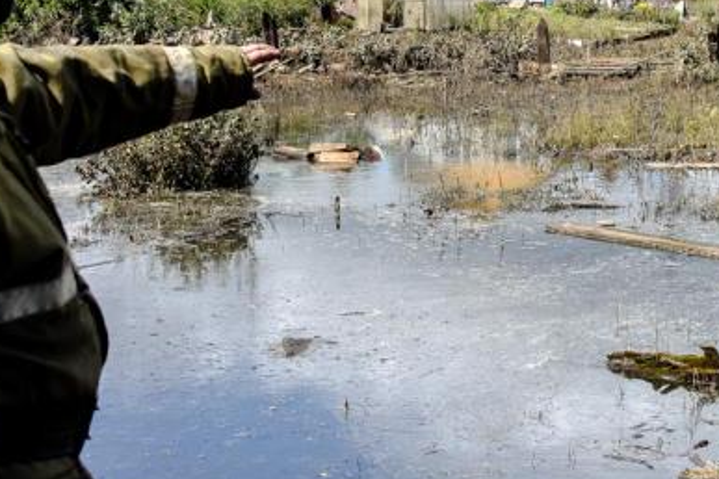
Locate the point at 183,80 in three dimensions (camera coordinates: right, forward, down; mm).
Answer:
(-442, 3237, -402)

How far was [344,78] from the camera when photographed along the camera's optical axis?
28260 mm

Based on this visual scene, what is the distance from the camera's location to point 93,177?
14.6 meters

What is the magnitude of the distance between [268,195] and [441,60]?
14852 millimetres

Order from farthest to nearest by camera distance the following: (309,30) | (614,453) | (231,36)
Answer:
(309,30) > (231,36) > (614,453)

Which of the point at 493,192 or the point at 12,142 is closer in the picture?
the point at 12,142

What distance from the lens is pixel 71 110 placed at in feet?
9.90

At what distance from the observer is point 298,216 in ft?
43.8

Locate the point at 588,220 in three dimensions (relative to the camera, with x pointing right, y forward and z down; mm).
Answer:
(2328, 12683, -196)

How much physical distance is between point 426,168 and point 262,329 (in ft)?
24.5

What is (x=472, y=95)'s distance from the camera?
81.0ft

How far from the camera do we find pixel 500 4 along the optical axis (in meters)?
43.2

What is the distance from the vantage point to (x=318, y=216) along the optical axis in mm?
13328

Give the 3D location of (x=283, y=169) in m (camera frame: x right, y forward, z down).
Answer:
(-0.98, 16.58, -0.91)

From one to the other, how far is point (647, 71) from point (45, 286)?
2476cm

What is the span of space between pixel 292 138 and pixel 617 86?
7776 millimetres

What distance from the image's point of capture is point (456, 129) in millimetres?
19906

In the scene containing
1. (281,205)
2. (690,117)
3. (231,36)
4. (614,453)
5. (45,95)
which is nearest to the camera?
(45,95)

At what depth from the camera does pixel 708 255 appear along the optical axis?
10753 mm

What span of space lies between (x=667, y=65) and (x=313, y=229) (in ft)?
50.0

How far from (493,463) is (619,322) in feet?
9.01

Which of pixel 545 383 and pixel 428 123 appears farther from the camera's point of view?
pixel 428 123

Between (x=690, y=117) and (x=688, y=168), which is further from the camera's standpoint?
(x=690, y=117)
